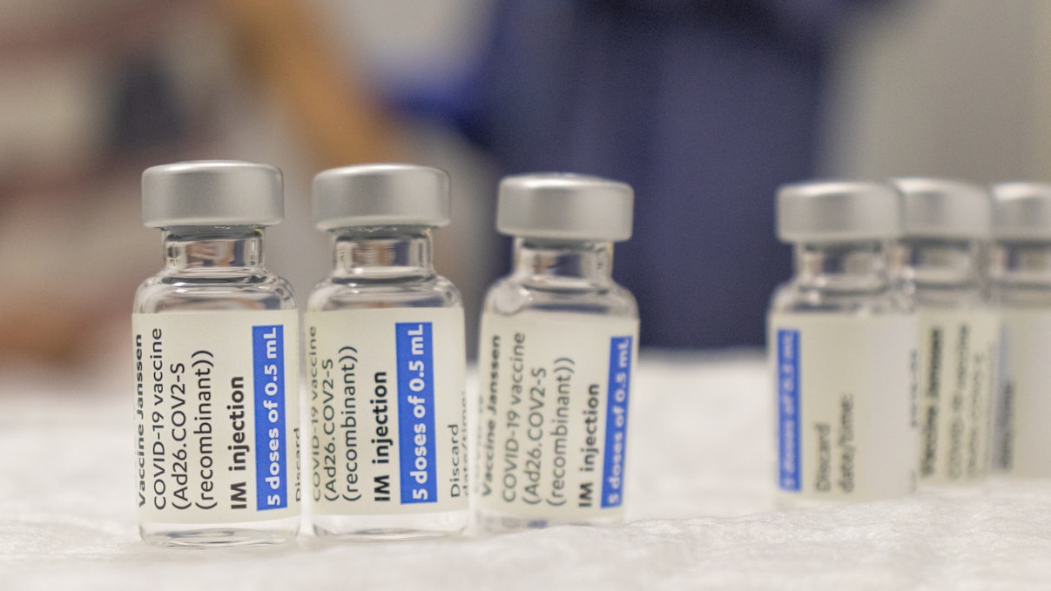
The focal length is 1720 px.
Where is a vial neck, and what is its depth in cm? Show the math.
Pixel: (562, 263)
Endpoints: (515, 260), (609, 265)
Span in the image = √((609 − 515)² + (265 − 260)²) = 94 px
Actual span ≈ 1.0 cm
Depth = focal length × actual span ÷ span in the image = 1720 × 1.0 ÷ 94 = 18.3 cm
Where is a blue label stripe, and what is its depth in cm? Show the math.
Pixel: (270, 416)
Endpoints: (267, 326), (271, 507)
Span in the image = √((271 − 267)² + (507 − 326)²) = 181 px
Actual span ≈ 1.8 cm
Depth = focal length × actual span ÷ span in the image = 1720 × 1.8 ÷ 181 = 17.1 cm
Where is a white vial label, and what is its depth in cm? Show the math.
Pixel: (215, 416)
Endpoints: (215, 521), (218, 312)
Span in the image = √((218 − 215)² + (521 − 312)²) = 209 px
Actual span ≈ 2.1 cm
Depth = focal length × actual span ÷ span in the image = 1720 × 2.1 ÷ 209 = 17.3 cm
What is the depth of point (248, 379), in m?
0.172
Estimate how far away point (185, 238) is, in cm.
17.7
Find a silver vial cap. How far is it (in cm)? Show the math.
Pixel: (212, 194)
Endpoints: (142, 194), (281, 193)
Span in the image = √((281 − 142)² + (194 − 193)²) = 139 px
Actual span ≈ 1.4 cm
Depth = focal length × actual span ÷ span in the image = 1720 × 1.4 ÷ 139 = 17.3 cm
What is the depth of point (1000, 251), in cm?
21.8
